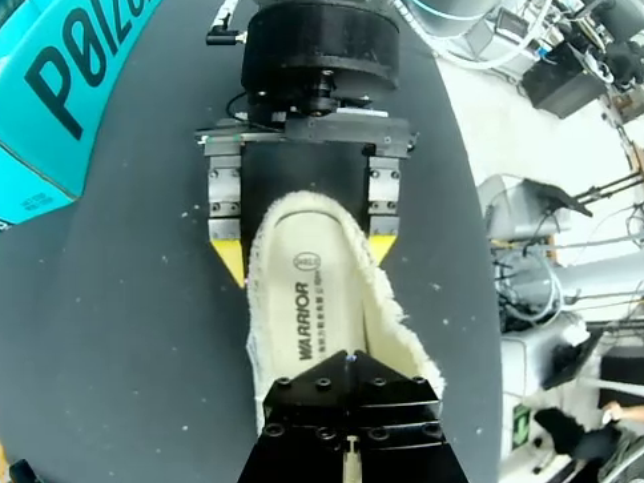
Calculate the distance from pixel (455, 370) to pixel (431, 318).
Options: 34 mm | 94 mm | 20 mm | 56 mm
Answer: 56 mm
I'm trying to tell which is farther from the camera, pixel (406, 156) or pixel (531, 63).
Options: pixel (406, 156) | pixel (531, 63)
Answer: pixel (531, 63)
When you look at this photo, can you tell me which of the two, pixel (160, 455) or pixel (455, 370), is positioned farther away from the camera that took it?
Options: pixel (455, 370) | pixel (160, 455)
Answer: pixel (455, 370)
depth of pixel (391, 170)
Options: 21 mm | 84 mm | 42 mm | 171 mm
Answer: 171 mm
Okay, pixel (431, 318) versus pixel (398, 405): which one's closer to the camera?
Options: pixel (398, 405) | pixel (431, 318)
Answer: pixel (398, 405)
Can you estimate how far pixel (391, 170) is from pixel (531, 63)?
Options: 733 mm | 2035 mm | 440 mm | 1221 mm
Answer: 2035 mm
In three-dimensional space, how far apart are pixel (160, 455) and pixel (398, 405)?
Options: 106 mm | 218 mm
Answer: 218 mm
